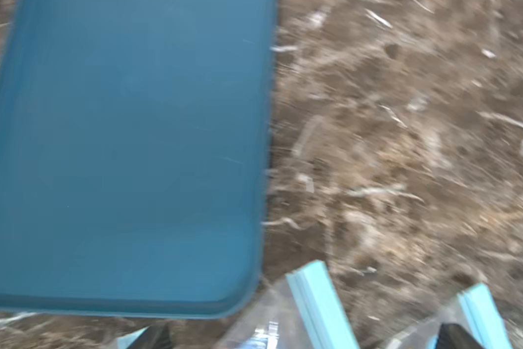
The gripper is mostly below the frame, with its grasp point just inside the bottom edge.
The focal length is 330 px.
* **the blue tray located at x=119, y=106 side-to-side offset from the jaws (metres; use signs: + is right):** -0.171
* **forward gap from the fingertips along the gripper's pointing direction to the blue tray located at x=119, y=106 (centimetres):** 23.7
